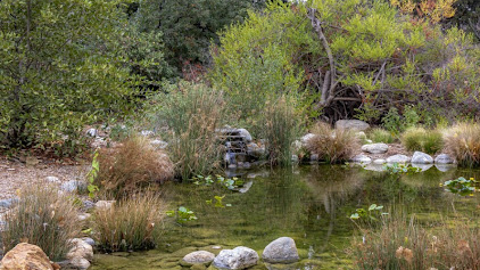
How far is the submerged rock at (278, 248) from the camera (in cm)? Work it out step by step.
Edges: (262, 253), (298, 253)
True span ≈ 27.7 cm
Apparent span = 298 - 262 = 36 px
Focal length ≈ 510 px
Distance = focal length * true span / apparent span = 510 * 27.7 / 36 = 392.4 cm
